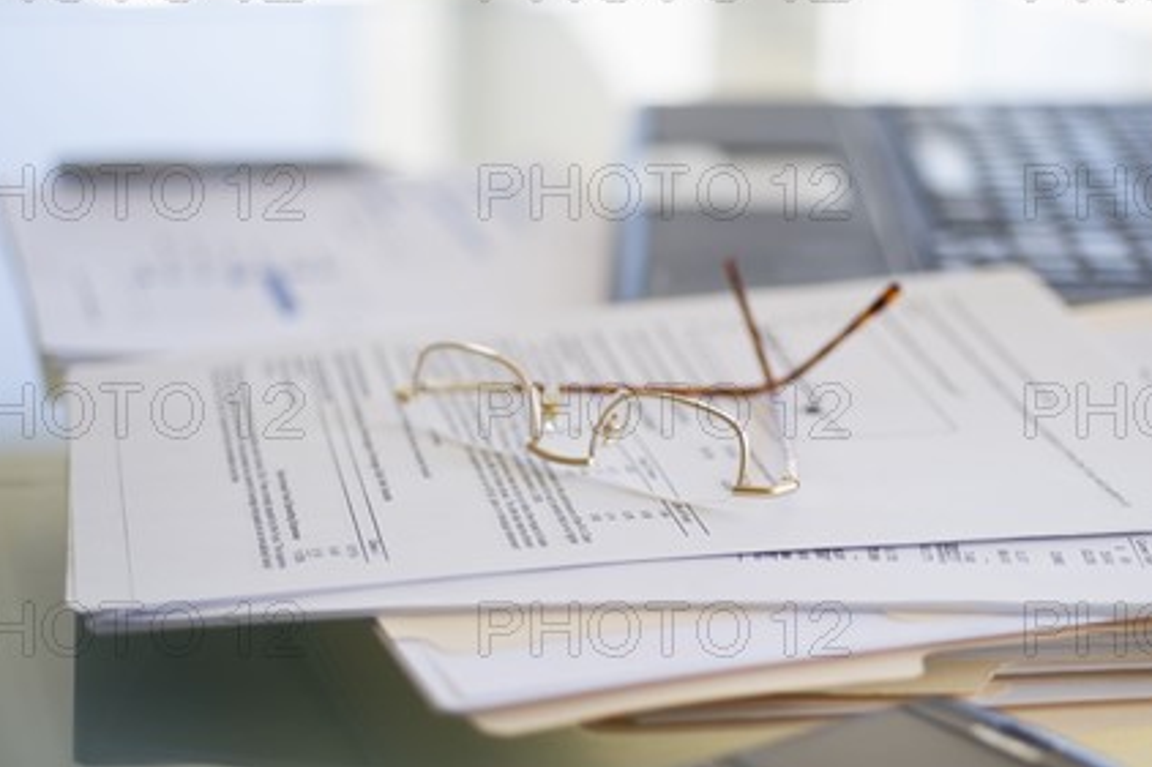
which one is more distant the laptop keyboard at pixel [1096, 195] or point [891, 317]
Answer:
the laptop keyboard at pixel [1096, 195]
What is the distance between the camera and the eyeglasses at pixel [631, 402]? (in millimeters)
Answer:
about 789 mm
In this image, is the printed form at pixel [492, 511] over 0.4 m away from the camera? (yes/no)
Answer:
yes
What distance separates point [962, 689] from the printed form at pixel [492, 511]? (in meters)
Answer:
about 0.112 m
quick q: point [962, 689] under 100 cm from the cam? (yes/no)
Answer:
yes
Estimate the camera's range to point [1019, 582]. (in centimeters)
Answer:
about 69.3 cm
